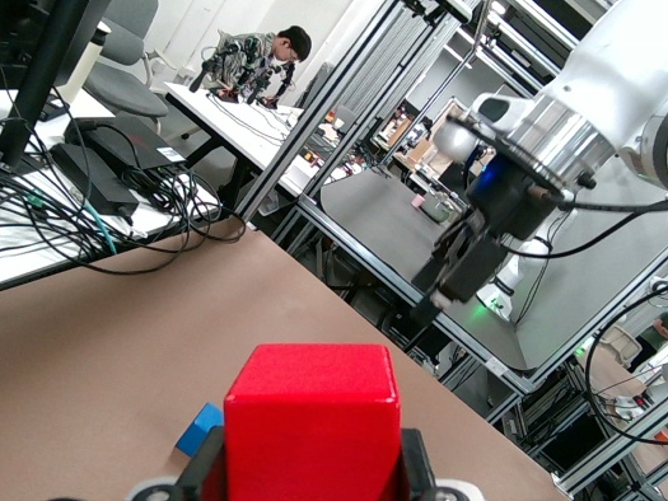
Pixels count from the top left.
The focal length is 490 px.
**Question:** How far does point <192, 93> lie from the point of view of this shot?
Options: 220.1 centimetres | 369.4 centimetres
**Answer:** 220.1 centimetres

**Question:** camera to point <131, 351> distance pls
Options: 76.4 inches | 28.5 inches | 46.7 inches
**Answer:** 28.5 inches

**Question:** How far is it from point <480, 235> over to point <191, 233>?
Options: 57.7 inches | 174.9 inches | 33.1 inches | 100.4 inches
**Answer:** 33.1 inches

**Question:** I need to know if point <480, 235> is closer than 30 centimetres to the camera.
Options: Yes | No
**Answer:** No

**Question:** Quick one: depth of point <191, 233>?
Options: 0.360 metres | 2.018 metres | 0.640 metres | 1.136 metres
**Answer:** 1.136 metres

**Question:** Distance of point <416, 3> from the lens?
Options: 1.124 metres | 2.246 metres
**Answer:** 1.124 metres

